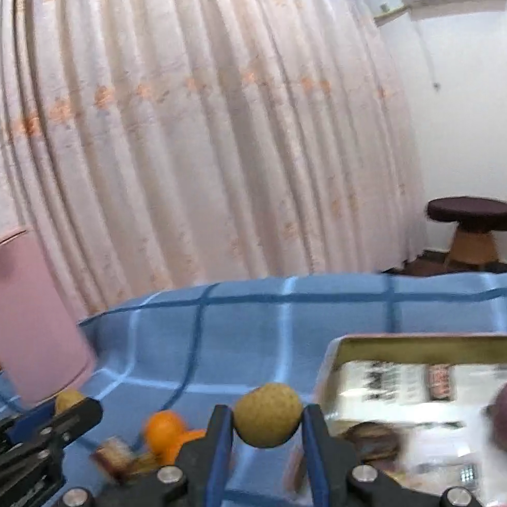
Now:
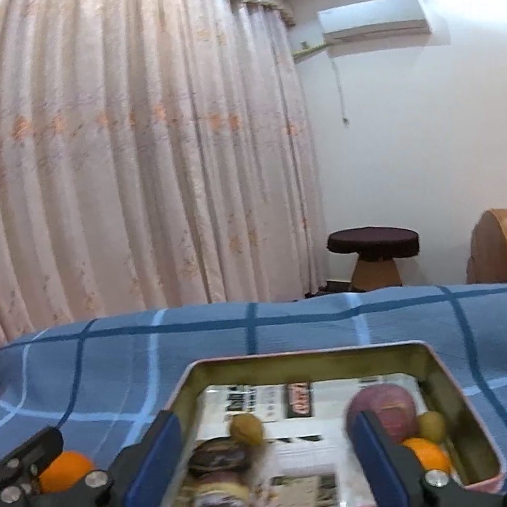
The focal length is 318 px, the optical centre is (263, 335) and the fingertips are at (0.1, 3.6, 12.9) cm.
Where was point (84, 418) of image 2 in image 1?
[204, 390]
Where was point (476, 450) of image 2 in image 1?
out of view
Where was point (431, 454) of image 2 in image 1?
out of view
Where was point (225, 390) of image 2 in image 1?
[366, 367]
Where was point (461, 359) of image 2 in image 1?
out of view
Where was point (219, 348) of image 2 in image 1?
[358, 323]
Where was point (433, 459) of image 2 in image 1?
out of view
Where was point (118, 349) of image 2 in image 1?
[244, 318]
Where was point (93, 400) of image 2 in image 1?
[214, 371]
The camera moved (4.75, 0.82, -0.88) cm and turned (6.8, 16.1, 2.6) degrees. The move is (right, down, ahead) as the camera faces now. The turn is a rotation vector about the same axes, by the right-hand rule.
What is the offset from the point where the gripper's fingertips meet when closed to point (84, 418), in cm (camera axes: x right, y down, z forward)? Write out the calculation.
In image 1: (204, 390)
Lens distortion: too large to triangulate
Depth ≈ 27.9 cm
Right of the camera ≈ -18.3 cm
Down from the camera ≈ 8.5 cm
Offset = (right, down, depth) - fingertips = (-18.3, 8.5, 27.9) - (0.1, 3.6, 12.9) = (-18.4, 4.9, 15.0) cm
Between the fingers? no
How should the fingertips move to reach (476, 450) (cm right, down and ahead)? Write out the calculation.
In image 1: out of view, so can't triangulate
Depth ≈ 14.4 cm
Right of the camera ≈ 12.3 cm
Down from the camera ≈ 6.7 cm
Offset = (right, down, depth) - fingertips = (12.3, 6.7, 14.4) - (0.1, 3.6, 12.9) = (12.2, 3.1, 1.5) cm
Between the fingers? no
